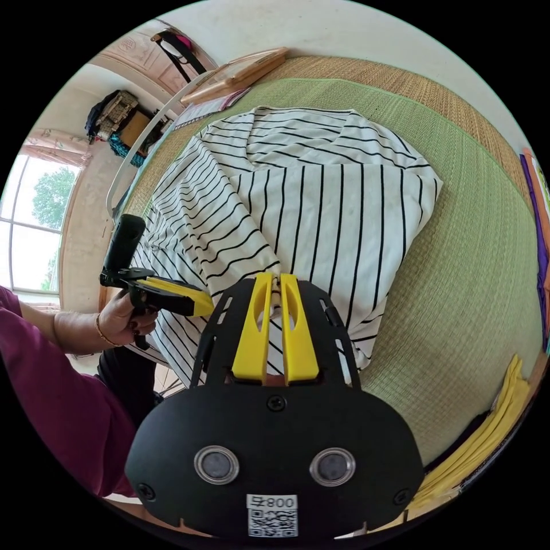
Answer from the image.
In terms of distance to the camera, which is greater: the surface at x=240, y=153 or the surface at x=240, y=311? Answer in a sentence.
It's the surface at x=240, y=153.
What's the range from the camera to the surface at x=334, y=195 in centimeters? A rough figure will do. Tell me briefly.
19 cm from the camera.
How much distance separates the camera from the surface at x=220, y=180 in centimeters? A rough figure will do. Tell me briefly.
Depth: 25 cm.
